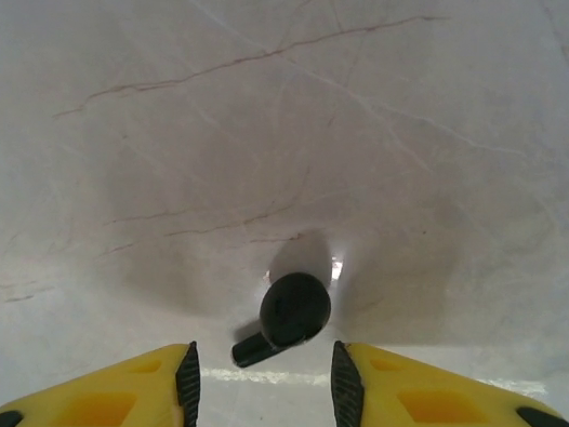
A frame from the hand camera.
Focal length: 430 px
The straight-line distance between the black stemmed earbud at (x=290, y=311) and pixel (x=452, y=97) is 0.050 m.
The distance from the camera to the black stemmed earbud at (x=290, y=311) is 0.087 m.
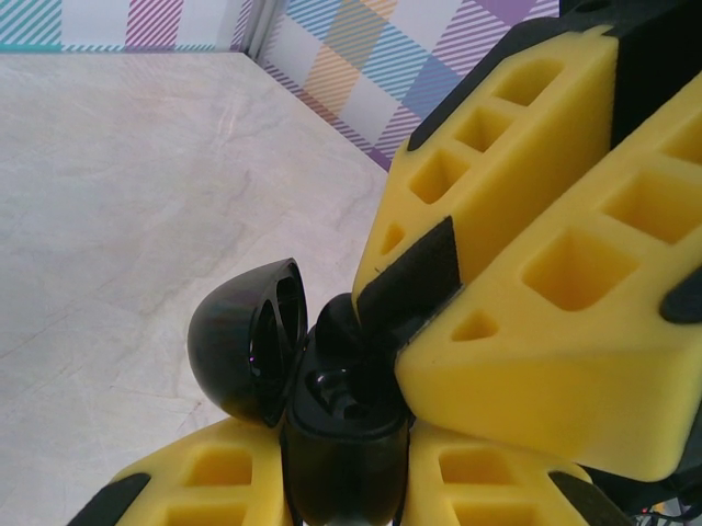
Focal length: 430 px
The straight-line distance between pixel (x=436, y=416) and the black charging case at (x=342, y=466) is 0.016 m.
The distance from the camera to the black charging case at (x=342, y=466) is 0.061 m.
